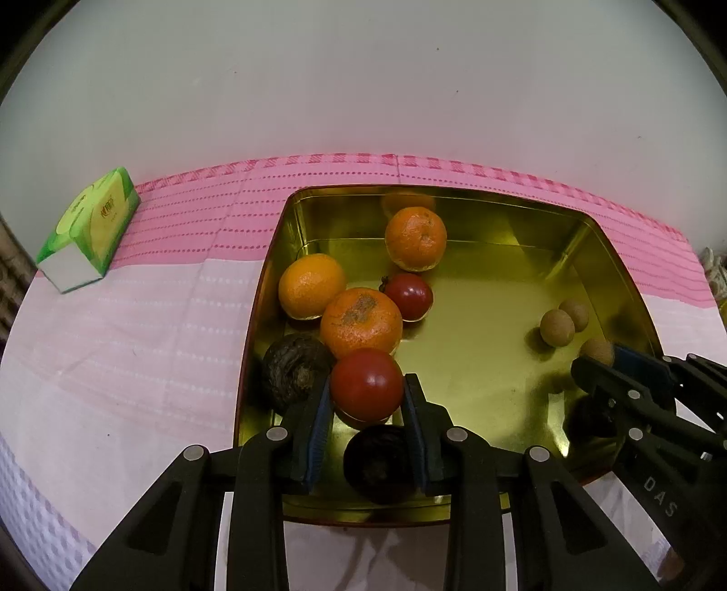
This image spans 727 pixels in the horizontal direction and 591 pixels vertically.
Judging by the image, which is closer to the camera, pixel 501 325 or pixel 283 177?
pixel 501 325

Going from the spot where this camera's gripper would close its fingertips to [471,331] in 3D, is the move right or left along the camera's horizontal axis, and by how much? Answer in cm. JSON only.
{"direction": "right", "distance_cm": 6.6}

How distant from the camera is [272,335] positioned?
13.4 centimetres

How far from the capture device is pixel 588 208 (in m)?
0.25

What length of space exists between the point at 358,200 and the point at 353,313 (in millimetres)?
82

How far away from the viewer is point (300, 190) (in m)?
0.16

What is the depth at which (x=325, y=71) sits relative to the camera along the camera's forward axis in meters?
0.20

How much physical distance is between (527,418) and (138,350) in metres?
0.26

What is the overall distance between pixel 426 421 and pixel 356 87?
0.29m

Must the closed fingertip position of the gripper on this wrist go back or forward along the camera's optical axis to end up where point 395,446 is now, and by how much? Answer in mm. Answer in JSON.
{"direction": "back", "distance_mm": 28}

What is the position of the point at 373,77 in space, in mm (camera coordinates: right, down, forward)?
(8, -223, 204)

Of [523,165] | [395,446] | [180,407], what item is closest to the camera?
[395,446]

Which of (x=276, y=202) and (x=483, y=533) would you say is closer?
(x=483, y=533)

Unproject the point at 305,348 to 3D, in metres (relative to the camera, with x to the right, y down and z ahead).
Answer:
(-0.027, 0.018, 0.123)

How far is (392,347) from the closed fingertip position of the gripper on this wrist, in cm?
2.2

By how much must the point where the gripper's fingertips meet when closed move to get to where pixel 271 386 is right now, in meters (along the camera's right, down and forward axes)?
(-0.040, -0.001, -0.019)

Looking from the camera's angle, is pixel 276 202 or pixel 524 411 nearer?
pixel 524 411

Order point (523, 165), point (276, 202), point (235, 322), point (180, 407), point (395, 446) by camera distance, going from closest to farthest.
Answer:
1. point (395, 446)
2. point (180, 407)
3. point (235, 322)
4. point (276, 202)
5. point (523, 165)

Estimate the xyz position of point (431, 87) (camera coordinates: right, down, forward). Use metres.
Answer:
(0.065, -0.217, 0.208)

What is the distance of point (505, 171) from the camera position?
27.0 cm

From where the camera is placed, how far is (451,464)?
6.9 centimetres

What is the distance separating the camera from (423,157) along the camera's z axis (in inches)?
10.64

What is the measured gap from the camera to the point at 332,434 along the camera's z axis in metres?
0.13

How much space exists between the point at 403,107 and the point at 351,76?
63 millimetres

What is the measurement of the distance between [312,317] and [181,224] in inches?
7.63

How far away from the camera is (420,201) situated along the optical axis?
174mm

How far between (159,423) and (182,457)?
0.332ft
